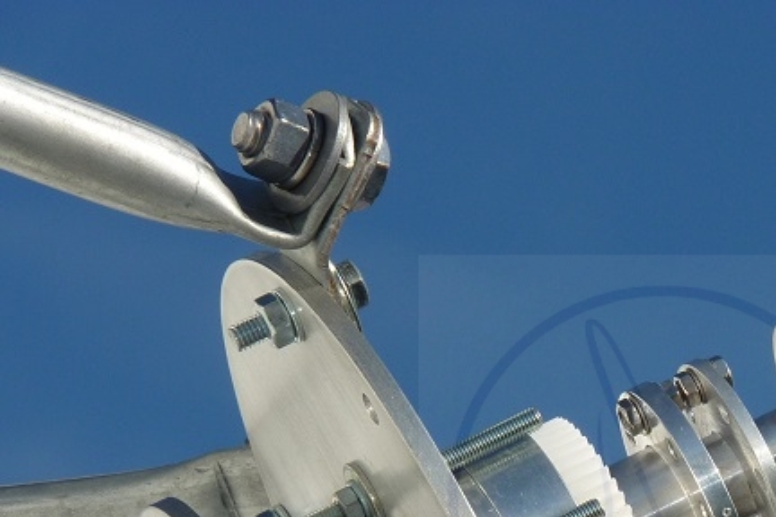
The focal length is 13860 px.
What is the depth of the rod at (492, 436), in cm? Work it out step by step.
Opposite edges: (446, 463), (541, 415)
Physical size ≈ 2.1 cm
Size in the image = √((541 − 446)² + (463 − 415)²) = 106 px
Distance from the camera = focal length × physical size / size in the image = 13860 × 2.1 / 106 = 274.6 cm
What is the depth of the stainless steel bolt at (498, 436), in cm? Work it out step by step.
Opposite edges: (446, 463), (541, 415)
Physical size ≈ 2.1 cm
Size in the image = √((541 − 446)² + (463 − 415)²) = 106 px
Distance from the camera = focal length × physical size / size in the image = 13860 × 2.1 / 106 = 274.6 cm
